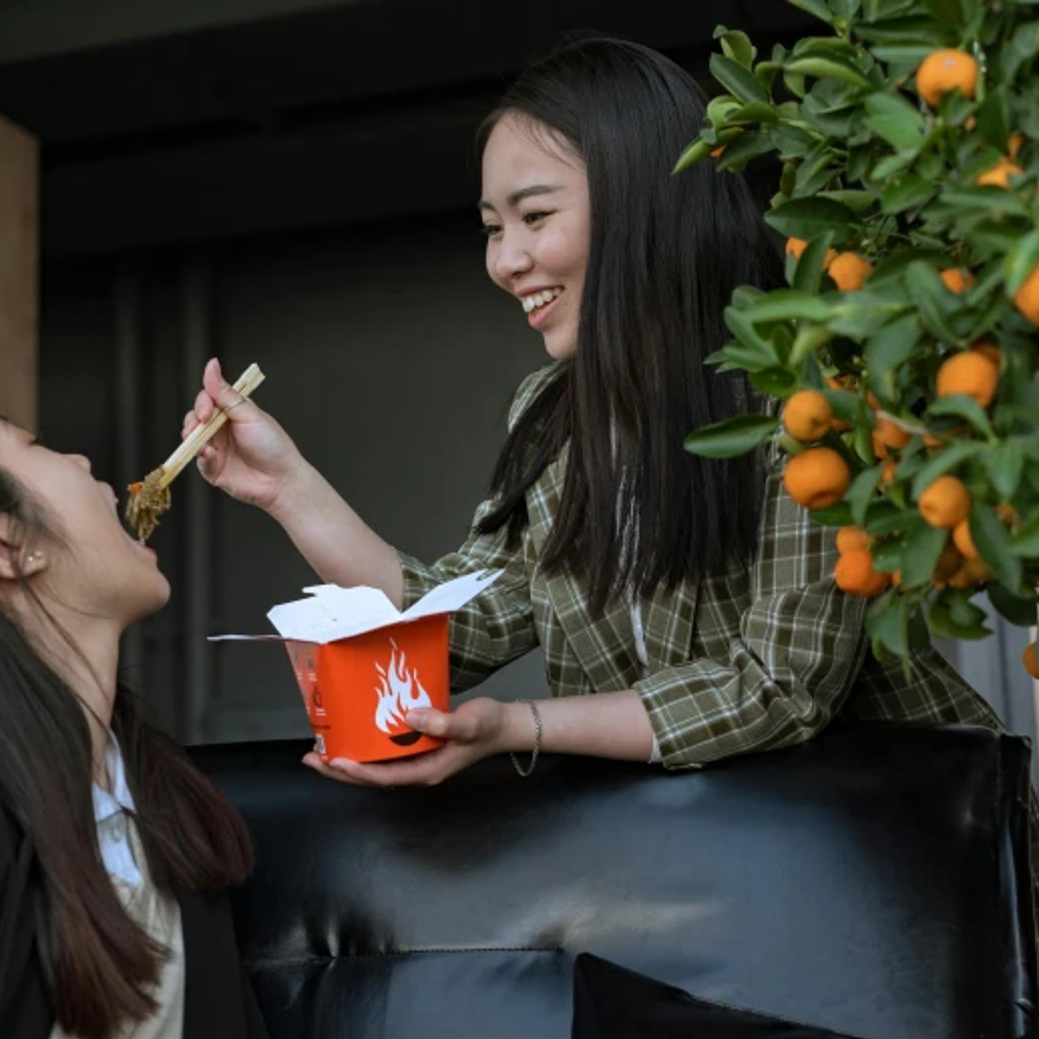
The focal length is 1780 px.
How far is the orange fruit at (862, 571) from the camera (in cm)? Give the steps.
Opposite edges: (834, 575), (889, 575)
Actual size ≈ 3.2 cm
Size in the image = 889 − 834 = 55 px
Distance from the camera = focal length × actual size / size in the image = 1780 × 3.2 / 55 = 103.6 cm
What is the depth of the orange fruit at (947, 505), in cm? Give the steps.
Opposite edges: (923, 518), (966, 488)
Actual size ≈ 2.5 cm
Size in the image = √((966 − 923)² + (518 − 488)²) = 52 px
Distance from the camera = focal length × actual size / size in the image = 1780 × 2.5 / 52 = 85.6 cm
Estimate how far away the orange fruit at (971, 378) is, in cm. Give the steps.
Opposite edges: (936, 378), (998, 378)
Actual size ≈ 3.0 cm
Size in the image = 998 − 936 = 62 px
Distance from the camera = focal length × actual size / size in the image = 1780 × 3.0 / 62 = 86.1 cm
